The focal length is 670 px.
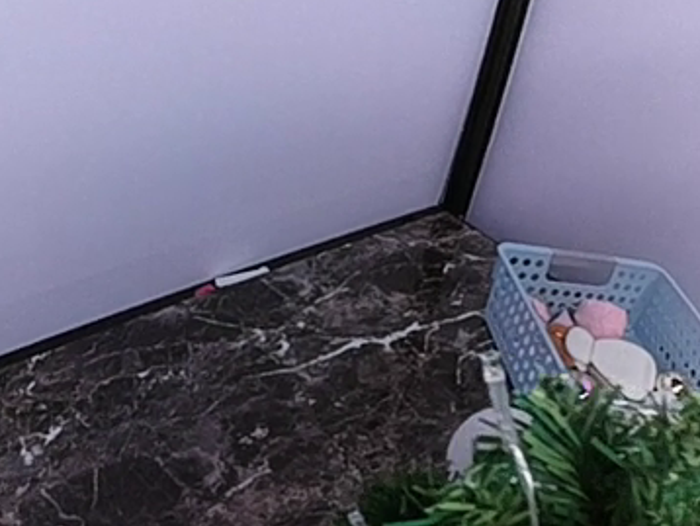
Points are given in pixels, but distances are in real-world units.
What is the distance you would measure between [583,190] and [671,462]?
2.369 ft

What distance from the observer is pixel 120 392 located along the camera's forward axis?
1.653 ft

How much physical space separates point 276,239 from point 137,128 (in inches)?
9.34

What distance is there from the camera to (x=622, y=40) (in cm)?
73.1

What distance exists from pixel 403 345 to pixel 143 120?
0.311 m

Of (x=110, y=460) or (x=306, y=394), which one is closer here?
(x=110, y=460)

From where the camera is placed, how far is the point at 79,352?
0.530 m

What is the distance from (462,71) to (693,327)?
0.423m

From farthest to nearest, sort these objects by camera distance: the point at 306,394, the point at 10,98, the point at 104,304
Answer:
the point at 104,304, the point at 306,394, the point at 10,98

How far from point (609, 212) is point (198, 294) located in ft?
1.674

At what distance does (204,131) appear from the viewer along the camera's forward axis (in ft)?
1.928

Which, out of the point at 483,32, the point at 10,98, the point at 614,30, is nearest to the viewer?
the point at 10,98

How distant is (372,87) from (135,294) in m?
0.334

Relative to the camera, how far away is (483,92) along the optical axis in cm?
86.3

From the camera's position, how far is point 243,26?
0.559 metres

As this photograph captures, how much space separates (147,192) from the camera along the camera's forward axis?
0.575m

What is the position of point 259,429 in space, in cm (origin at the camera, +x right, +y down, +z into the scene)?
(-7.0, 12.7, 50.1)

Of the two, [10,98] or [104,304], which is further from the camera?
[104,304]

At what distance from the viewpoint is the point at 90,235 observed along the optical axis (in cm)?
55.0

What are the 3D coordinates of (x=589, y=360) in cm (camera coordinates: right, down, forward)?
(23.6, 9.3, 62.7)

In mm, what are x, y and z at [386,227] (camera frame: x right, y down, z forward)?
(45, -44, 832)

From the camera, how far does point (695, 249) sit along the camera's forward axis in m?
0.731

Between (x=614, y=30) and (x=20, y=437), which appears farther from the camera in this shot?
(x=614, y=30)
